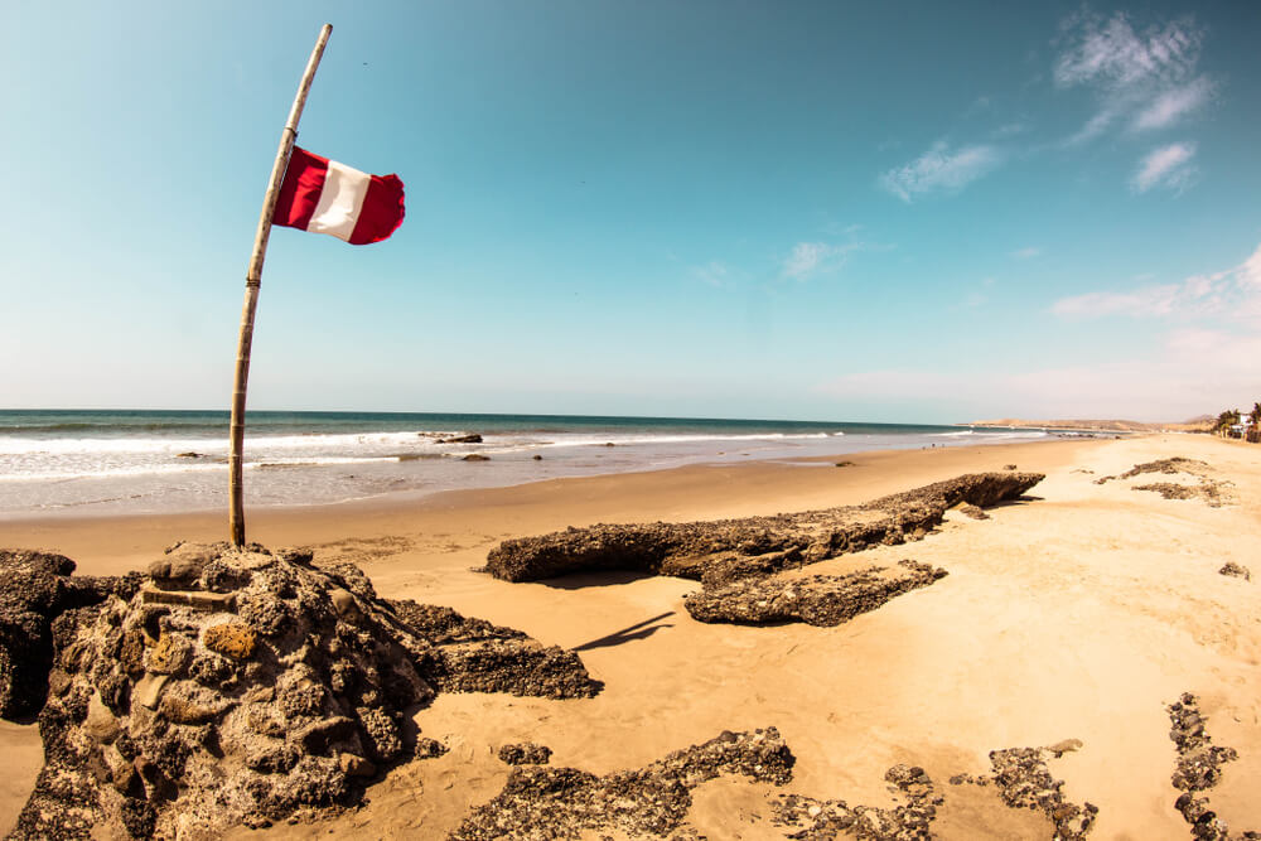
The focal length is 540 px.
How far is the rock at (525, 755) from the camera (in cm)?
352.1
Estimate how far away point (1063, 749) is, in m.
3.605
